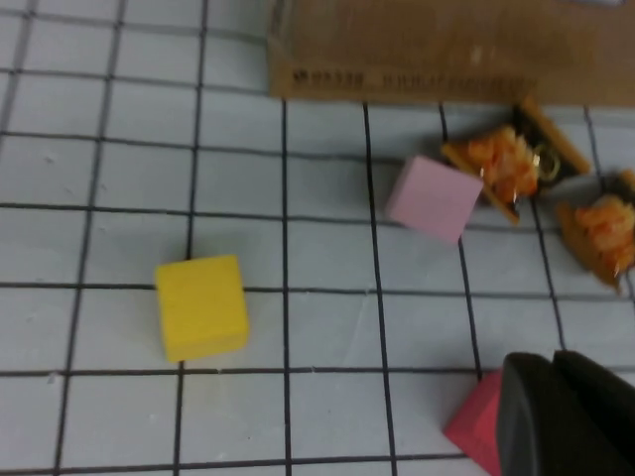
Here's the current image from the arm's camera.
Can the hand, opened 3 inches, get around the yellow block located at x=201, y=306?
Yep
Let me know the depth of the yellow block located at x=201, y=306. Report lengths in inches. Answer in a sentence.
Its depth is about 10.4 inches.
